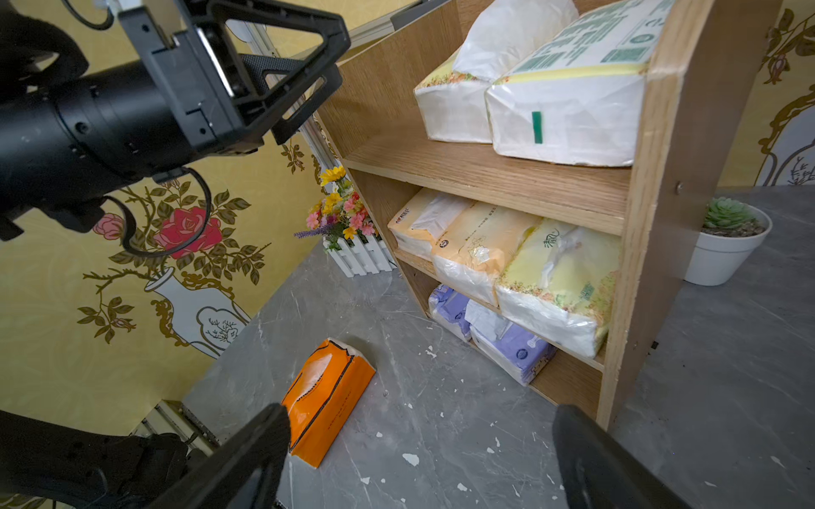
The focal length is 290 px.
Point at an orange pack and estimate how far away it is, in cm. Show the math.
Pixel: (327, 389)
Endpoints: (292, 383), (348, 416)
Span in pixels = √((348 - 292)² + (416 - 383)²) = 65 px
True span ≈ 10.1 cm
Distance = focal length · true span / span in pixels = 290 · 10.1 / 65 = 45.1 cm
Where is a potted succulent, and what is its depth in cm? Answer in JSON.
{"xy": [737, 227], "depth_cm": 38.3}
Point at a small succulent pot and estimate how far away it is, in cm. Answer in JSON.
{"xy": [720, 253], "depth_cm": 37.8}
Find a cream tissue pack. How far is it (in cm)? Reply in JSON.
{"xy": [564, 104], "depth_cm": 16.3}
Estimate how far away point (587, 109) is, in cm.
15.6
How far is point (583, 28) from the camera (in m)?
0.207
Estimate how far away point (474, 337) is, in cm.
42.6
